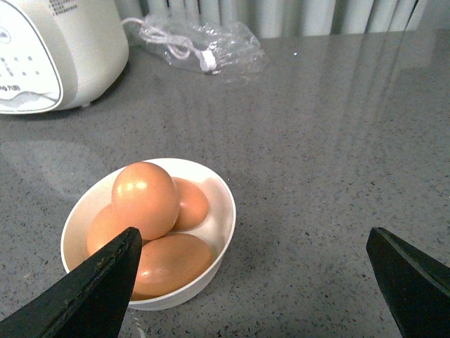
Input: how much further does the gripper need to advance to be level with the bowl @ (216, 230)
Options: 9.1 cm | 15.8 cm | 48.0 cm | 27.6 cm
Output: 9.1 cm
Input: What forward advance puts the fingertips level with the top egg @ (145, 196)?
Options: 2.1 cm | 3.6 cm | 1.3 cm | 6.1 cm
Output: 6.1 cm
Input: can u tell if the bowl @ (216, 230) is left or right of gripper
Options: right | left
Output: left
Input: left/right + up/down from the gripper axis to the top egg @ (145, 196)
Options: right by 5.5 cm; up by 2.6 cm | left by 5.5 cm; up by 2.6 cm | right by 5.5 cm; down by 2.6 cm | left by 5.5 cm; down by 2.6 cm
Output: left by 5.5 cm; down by 2.6 cm
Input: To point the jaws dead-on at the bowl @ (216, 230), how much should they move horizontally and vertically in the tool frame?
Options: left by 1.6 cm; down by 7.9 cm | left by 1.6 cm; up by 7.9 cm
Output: left by 1.6 cm; down by 7.9 cm
